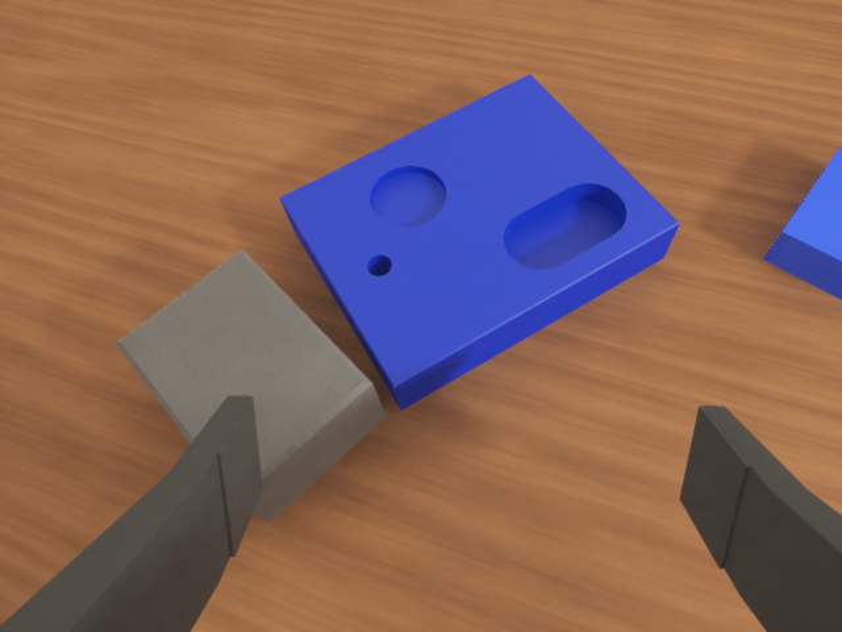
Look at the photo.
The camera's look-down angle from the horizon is 62 degrees.
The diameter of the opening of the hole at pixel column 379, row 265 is 8 millimeters.
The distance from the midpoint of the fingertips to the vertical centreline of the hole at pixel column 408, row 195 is 91 millimeters.
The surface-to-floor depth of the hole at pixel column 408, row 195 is 3 millimeters.
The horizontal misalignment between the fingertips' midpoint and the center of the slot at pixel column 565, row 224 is 81 millimeters.
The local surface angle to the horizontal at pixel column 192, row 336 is 0 degrees.
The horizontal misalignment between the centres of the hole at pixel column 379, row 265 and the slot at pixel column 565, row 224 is 57 millimeters.
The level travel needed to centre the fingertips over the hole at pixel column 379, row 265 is 68 millimeters.
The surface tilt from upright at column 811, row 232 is 90 degrees.
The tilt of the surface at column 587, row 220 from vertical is 90 degrees.
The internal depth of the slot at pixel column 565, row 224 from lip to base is 9 millimeters.
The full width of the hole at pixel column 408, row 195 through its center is 25 millimeters.
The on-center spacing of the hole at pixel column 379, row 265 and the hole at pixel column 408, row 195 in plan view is 27 millimeters.
